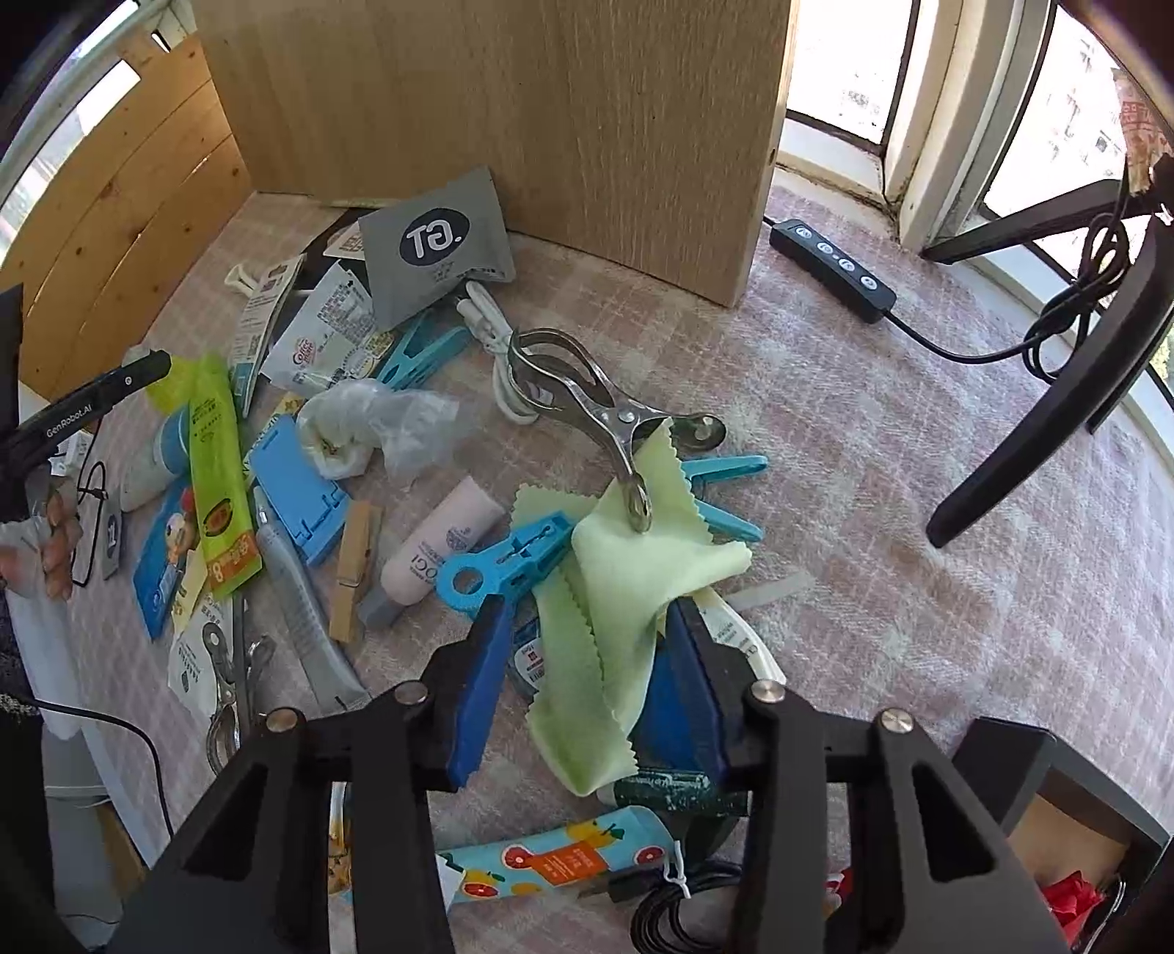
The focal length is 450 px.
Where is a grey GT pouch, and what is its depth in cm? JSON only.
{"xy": [434, 243], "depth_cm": 18.7}
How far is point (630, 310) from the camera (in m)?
0.192
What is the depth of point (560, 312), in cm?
19.8
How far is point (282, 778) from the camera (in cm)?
4.8
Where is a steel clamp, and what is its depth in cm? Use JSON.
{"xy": [588, 397], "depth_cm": 15.2}
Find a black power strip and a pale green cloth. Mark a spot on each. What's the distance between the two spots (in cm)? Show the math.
Black power strip: pixel (830, 268), depth ≈ 17.0 cm
Pale green cloth: pixel (632, 588), depth ≈ 12.3 cm
Gap across the image ≈ 16.4 cm
Depth gap = 17.0 − 12.3 = 4.7 cm
Total distance = √(gap across the image² + depth gap²) = √(16.4² + 4.7²) = 17.1 cm
